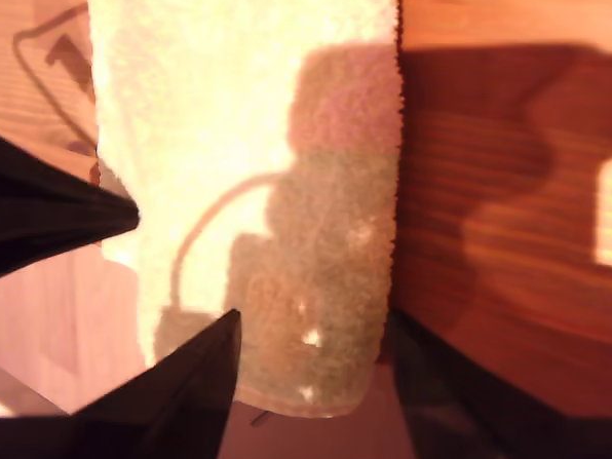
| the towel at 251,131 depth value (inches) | 6.0 |
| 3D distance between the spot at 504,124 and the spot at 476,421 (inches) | 3.1 |
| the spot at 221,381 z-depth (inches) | 4.4 |
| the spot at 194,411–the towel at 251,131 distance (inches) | 3.5 |
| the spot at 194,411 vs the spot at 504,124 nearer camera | spot at 194,411 |
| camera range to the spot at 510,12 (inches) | 4.7 |
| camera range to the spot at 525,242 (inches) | 5.1 |
